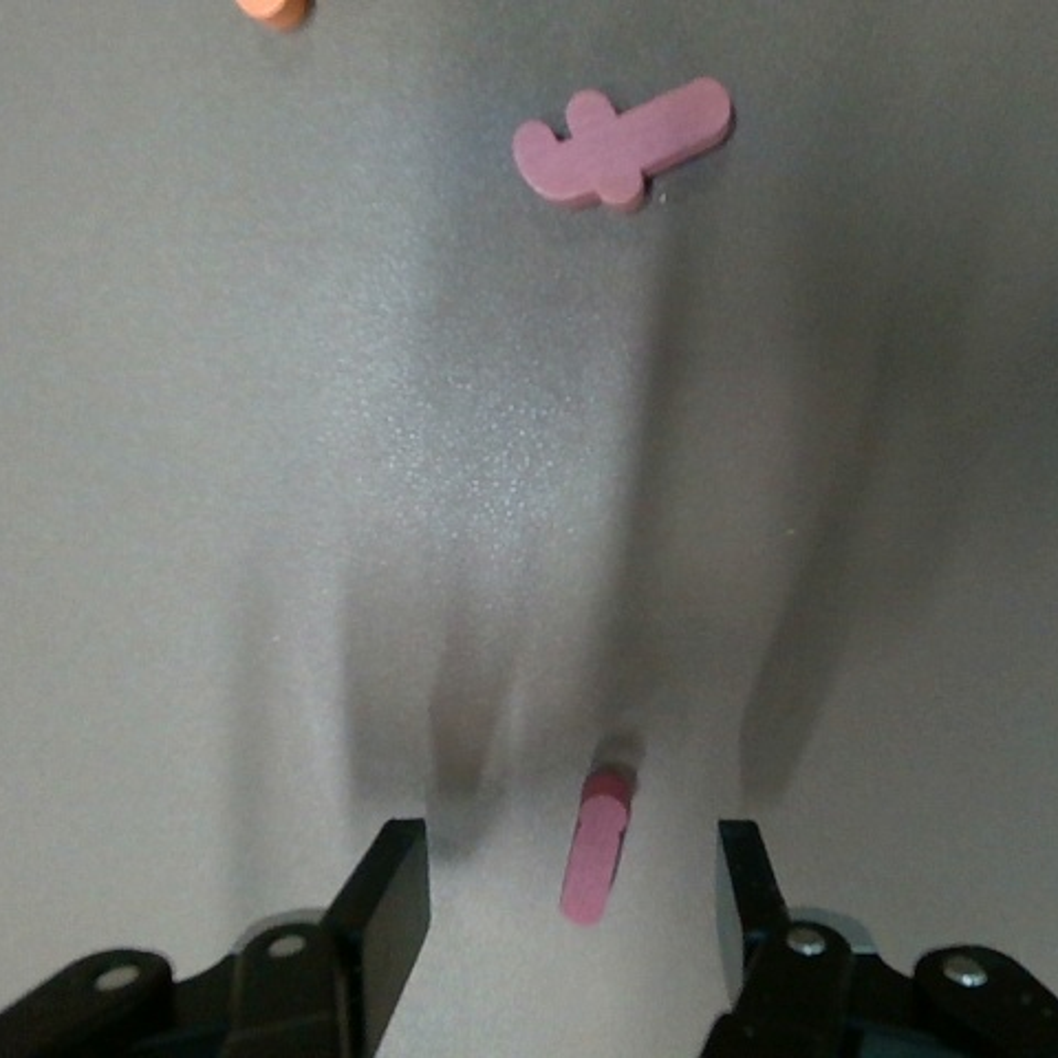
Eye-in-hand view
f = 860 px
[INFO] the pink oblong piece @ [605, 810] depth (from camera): 6.2 inches
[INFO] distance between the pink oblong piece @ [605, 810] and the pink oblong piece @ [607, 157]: 4.4 inches
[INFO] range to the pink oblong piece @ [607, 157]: 5.2 inches
